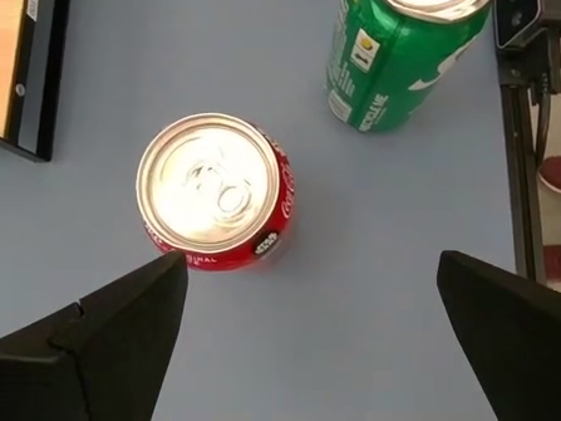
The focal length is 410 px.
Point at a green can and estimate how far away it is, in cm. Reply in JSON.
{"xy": [404, 38], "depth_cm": 17.2}
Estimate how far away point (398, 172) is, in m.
0.28
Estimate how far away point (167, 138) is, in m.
0.15
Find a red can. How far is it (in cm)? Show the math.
Pixel: (212, 192)
Opposite edges: (215, 113), (215, 270)
Apparent size = 270 - 113 = 157 px
Physical size ≈ 6.0 cm
Distance from the camera = focal length · physical size / apparent size = 410 · 6.0 / 157 = 15.7 cm
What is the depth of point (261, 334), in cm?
25.8
